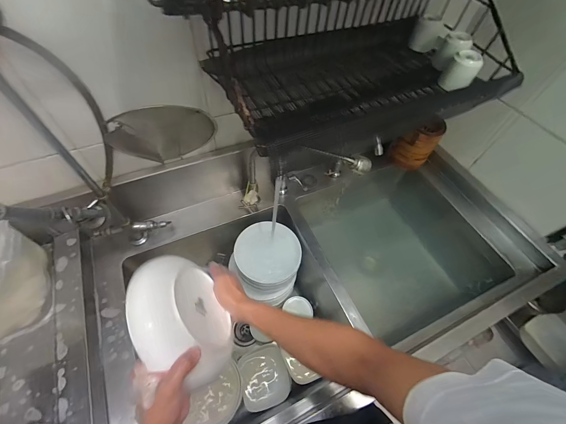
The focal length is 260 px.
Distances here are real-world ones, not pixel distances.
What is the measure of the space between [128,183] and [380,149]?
66.3 cm

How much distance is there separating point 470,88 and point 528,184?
299 millimetres

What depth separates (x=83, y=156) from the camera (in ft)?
1.893

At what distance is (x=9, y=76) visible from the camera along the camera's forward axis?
0.428m

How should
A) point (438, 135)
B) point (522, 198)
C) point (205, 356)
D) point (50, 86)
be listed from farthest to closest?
point (438, 135), point (522, 198), point (50, 86), point (205, 356)

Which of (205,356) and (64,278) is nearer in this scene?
(205,356)

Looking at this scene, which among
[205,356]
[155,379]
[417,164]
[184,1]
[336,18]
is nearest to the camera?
[184,1]

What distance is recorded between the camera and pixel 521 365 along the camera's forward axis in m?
1.113

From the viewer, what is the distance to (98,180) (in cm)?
61.6

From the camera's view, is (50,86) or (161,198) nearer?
(50,86)

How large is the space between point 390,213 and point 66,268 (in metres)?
1.026

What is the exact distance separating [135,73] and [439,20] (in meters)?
0.701

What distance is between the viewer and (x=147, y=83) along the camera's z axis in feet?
1.730

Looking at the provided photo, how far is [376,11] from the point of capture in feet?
1.987

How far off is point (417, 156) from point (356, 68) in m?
0.460

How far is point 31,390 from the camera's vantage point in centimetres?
52.9

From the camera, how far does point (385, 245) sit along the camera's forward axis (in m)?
1.048

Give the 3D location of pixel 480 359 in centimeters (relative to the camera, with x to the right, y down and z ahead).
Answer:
(88.2, 65.9, 116.5)

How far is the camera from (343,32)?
0.611 metres

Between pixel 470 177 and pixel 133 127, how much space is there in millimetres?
983

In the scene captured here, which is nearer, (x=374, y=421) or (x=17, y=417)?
(x=374, y=421)

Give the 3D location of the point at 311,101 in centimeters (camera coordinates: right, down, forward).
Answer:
(6.0, -23.0, 54.2)

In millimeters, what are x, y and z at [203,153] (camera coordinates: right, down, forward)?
(-221, -164, 727)
